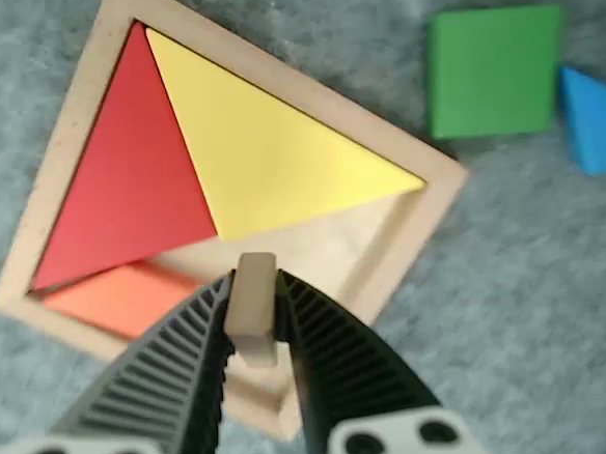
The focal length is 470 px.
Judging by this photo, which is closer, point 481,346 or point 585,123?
point 585,123

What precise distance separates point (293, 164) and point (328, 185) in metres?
0.013

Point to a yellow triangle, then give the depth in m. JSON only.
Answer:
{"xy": [264, 153], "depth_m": 0.147}

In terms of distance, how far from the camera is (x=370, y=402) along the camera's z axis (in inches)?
3.35

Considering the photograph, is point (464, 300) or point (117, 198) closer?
point (117, 198)

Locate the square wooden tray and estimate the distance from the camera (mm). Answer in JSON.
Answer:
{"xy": [304, 100], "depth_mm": 143}

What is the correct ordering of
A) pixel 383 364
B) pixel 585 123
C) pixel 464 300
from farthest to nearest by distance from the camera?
pixel 464 300, pixel 585 123, pixel 383 364

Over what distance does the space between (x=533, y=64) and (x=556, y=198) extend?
0.154 feet

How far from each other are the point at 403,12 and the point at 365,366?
0.351 ft

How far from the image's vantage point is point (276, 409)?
18.3 cm

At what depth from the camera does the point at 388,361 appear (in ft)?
0.307

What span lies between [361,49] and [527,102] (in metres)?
0.052

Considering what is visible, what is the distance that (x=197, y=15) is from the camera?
0.138 meters

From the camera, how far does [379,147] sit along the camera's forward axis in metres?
0.147

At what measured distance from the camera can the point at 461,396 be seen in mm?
186

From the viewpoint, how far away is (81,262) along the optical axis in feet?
0.519

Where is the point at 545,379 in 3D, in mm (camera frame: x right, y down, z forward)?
(93, 59, 184)

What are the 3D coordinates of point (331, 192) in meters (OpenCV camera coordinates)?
(0.009, -0.011, 0.151)

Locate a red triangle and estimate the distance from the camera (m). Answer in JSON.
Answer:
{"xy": [129, 201], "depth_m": 0.151}

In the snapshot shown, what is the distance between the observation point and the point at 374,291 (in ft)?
0.532
